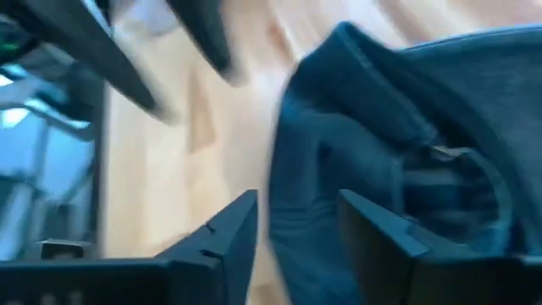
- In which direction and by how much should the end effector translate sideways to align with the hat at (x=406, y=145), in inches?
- 2.6 in right or so.
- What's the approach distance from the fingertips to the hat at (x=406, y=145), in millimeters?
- 56 mm in the pointing direction.
